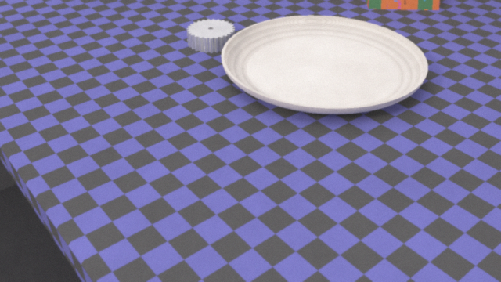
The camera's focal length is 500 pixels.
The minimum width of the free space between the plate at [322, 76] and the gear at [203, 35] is 0.006 meters.
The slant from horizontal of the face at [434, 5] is 64 degrees.
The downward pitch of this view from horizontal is 36 degrees.
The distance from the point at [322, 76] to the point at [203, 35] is 0.129 meters.
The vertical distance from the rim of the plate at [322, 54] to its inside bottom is 0.015 meters.
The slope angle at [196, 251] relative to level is 0 degrees.
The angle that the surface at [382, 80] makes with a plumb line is 90 degrees.
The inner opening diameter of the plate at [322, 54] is 0.185 meters.
